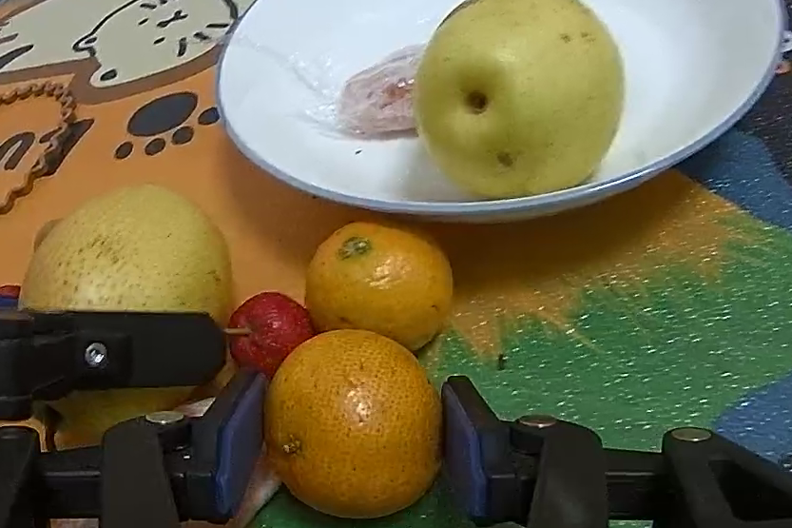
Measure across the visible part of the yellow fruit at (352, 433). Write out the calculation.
Real span: about 3.8 cm
Edges: (352, 330), (352, 517)
Span in pixels = 517 - 330 = 187 px
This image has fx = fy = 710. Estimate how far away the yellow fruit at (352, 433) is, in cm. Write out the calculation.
Distance = focal length * real span / span in pixels = 710 * 3.8 / 187 = 14.4 cm
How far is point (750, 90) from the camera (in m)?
0.176
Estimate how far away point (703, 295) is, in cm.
18.5
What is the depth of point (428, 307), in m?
0.185
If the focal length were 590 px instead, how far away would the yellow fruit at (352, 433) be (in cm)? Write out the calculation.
Distance = focal length * real span / span in pixels = 590 * 3.8 / 187 = 12.0 cm
